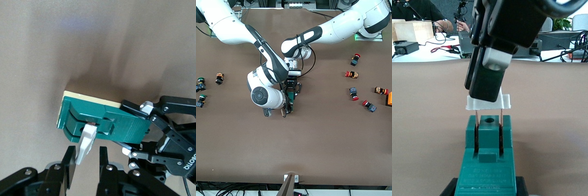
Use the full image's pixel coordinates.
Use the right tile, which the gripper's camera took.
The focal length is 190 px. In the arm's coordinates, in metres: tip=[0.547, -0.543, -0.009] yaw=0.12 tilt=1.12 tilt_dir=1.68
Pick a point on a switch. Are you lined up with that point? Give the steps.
Switch: at (489, 157)
Spot straight below the gripper: (487, 187)
Gap right in the image ~ 0.002 m
Gap up in the image ~ 0.004 m
Image right, in the arm's axes = (cos(yaw), sin(yaw)) = (cos(0.12), sin(0.12)) = (0.993, 0.120)
Image up, in the arm's axes = (-sin(yaw), cos(yaw)) = (-0.120, 0.993)
Move = gap right * image right + gap up * image up = 0.002 * (0.993, 0.120) + 0.004 * (-0.120, 0.993) = (0.002, 0.004) m
Target = tip + move = (0.547, -0.543) + (0.002, 0.004) = (0.549, -0.539) m
Distance to move = sqrt(0.002**2 + 0.004**2) = 0.004 m
Lined up (within 0.02 m)? 0.004 < 0.02, so yes
